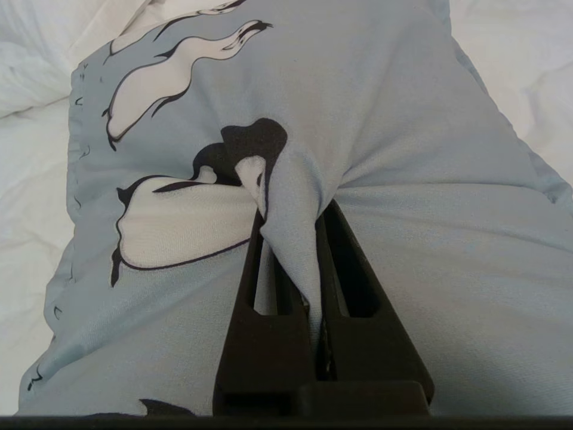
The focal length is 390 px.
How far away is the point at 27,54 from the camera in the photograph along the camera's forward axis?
733mm

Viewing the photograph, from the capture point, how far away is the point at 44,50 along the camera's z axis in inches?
26.53

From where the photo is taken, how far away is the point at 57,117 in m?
0.79

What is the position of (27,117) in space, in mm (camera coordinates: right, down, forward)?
(-548, -207, 791)

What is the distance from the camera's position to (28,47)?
71.0cm

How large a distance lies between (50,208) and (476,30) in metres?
0.83

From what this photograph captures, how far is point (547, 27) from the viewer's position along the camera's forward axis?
67.8 centimetres

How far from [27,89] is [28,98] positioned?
1.6 cm

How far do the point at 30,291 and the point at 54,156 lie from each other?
277mm

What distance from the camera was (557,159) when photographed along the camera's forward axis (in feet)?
1.81

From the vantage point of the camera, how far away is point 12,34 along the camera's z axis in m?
0.72

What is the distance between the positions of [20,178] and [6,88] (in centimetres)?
19.9

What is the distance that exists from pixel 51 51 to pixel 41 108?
174 millimetres

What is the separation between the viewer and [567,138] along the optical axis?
56.6 centimetres

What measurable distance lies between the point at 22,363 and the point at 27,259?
174 mm

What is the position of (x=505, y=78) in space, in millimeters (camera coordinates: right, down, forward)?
(356, -222, 640)

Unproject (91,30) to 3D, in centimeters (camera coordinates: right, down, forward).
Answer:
(-34.6, -32.5, 66.5)

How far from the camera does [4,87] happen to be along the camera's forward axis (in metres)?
0.76
